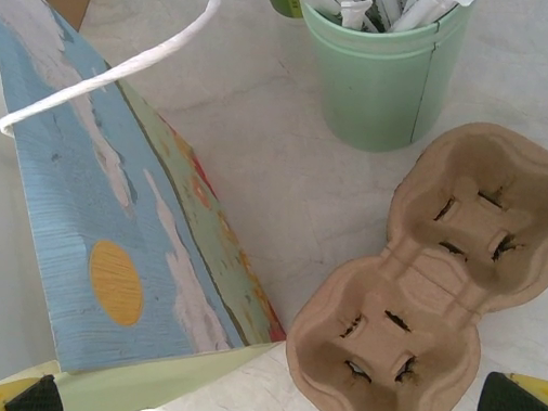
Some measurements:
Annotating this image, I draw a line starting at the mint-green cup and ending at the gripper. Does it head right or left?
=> left
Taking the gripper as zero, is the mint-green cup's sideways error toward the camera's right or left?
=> right
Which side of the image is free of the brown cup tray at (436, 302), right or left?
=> left
